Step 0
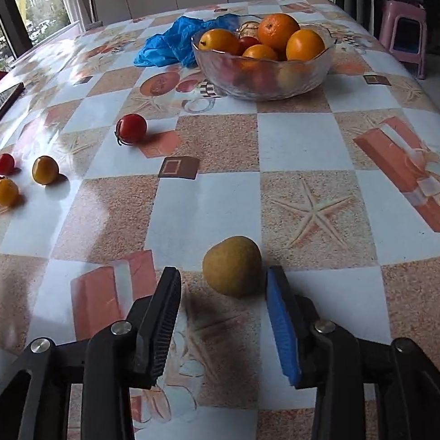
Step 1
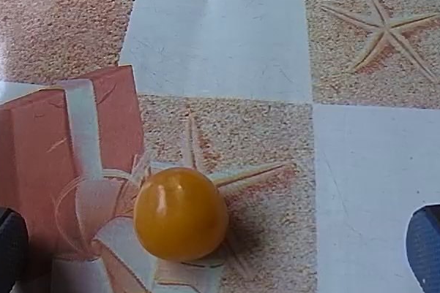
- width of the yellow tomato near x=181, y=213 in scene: 2cm
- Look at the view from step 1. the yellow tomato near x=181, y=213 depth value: 10cm
